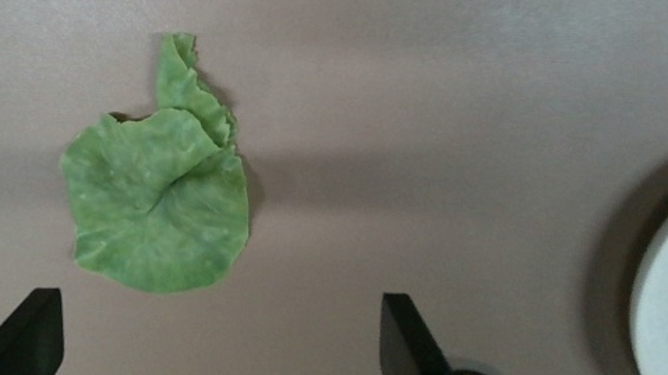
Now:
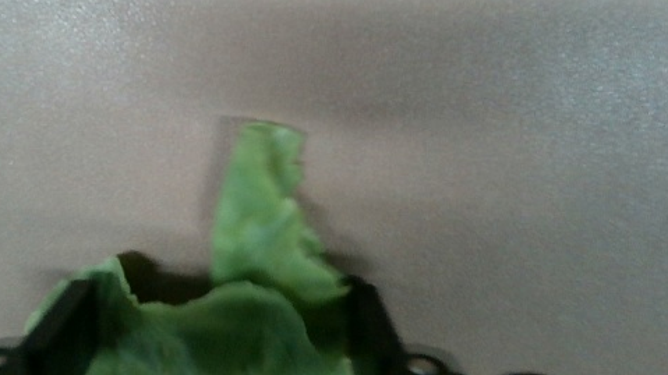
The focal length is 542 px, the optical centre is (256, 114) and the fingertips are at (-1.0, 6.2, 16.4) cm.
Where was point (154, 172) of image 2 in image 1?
[118, 68]
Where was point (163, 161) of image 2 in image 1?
[123, 61]
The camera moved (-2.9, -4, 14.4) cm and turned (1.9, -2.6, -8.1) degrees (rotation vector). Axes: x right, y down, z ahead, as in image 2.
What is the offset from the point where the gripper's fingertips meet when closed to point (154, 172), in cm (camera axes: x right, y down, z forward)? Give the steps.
Match in image 1: (118, 68)
Lens distortion: small
Without the rotation = (118, 68) rotated by (-1.9, 2.6, 8.1) degrees = (151, 69)
Parallax in y = 69 − 172 = -103 px
Pixels from centre = 69 − 114 = -45 px
Depth = (focal length × move down − pixels from centre × move ahead) ÷ parallax = (542 × (-4) − (-45) × 14.4) ÷ (-103) = (-2168 − (-648)) ÷ (-103) = -1520 ÷ (-103) = 14.8 cm
Right of the camera = (x − centre x) × depth ÷ focal length = (154 − 256) × 14.8 ÷ 542 = -2.8 cm
Down from the camera = (y − centre y) × depth ÷ focal length = (172 − 114) × 14.8 ÷ 542 = 1.6 cm
From the fingertips = (right, down, depth) − fingertips = (-2.8, 1.6, 14.8) − (-1.0, 6.2, 16.4) = (-1.8, -4.6, -1.6) cm
Between the fingers? no
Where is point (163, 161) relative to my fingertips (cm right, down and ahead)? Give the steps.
Match in image 1: (123, 61)
Lens distortion: small
Without the rotation = (123, 61) rotated by (-1.9, 2.6, 8.1) degrees = (156, 63)
Parallax in y = 63 − 161 = -98 px
Pixels from centre = 63 − 114 = -51 px
Depth = (focal length × move down − pixels from centre × move ahead) ÷ parallax = (542 × (-4) − (-51) × 14.4) ÷ (-98) = (-2168 − (-734.4)) ÷ (-98) = -1433.6 ÷ (-98) = 14.6 cm
Right of the camera = (x − centre x) × depth ÷ focal length = (163 − 256) × 14.6 ÷ 542 = -2.5 cm
Down from the camera = (y − centre y) × depth ÷ focal length = (161 − 114) × 14.6 ÷ 542 = 1.3 cm
From the fingertips = (right, down, depth) − fingertips = (-2.5, 1.3, 14.6) − (-1.0, 6.2, 16.4) = (-1.5, -4.9, -1.8) cm
Between the fingers? no
